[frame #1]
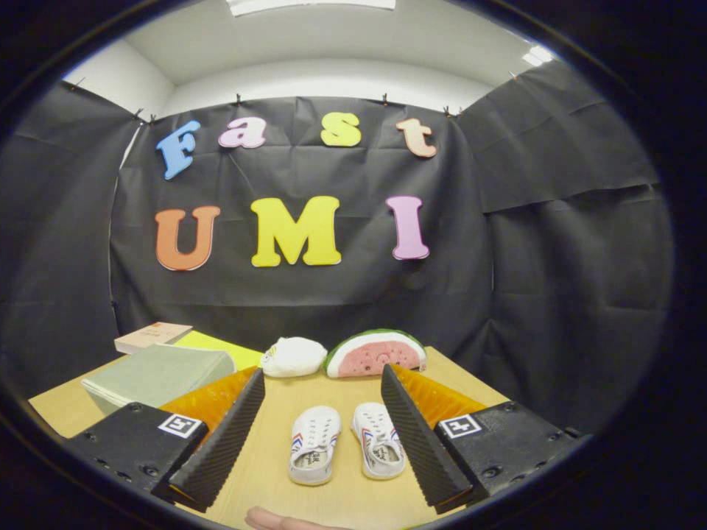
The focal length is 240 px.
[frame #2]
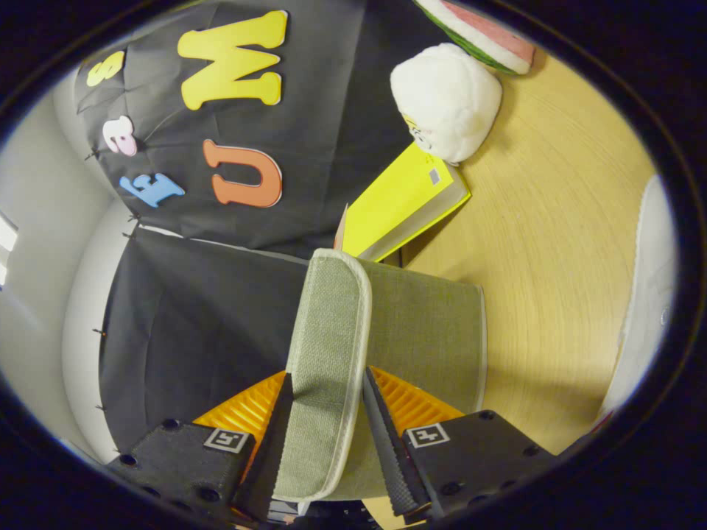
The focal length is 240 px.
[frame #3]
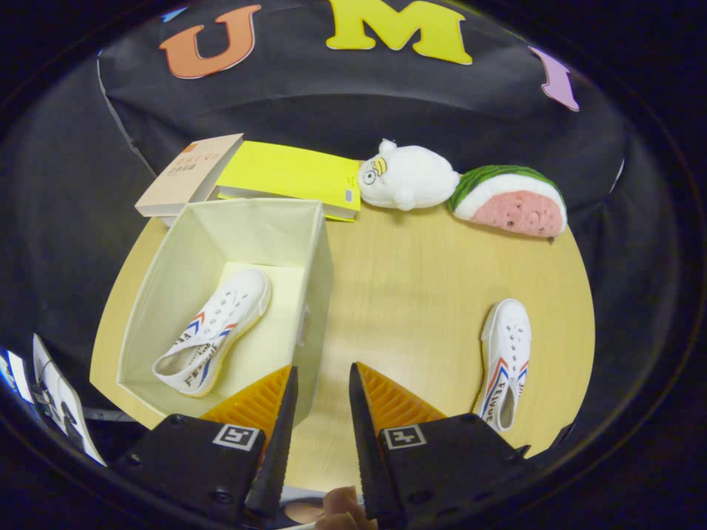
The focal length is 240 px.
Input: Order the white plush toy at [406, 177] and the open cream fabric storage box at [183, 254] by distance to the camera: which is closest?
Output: The open cream fabric storage box
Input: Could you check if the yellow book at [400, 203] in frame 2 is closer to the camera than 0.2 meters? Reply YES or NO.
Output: NO
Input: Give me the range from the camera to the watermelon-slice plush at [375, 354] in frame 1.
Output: Roughly 0.581 meters
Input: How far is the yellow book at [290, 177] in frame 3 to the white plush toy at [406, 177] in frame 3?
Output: Roughly 0.212 meters
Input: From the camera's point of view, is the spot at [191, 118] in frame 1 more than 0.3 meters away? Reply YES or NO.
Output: YES
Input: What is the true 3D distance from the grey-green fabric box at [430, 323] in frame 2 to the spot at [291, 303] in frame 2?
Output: Roughly 0.870 meters
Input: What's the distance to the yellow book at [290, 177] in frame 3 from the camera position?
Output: Roughly 0.408 meters
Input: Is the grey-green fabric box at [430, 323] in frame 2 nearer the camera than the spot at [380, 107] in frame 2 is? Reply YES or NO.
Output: YES
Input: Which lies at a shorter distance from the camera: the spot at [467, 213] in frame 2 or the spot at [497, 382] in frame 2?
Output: The spot at [497, 382] in frame 2
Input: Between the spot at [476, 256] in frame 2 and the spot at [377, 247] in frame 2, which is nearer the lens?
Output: The spot at [476, 256] in frame 2
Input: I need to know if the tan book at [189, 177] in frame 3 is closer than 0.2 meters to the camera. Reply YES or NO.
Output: NO
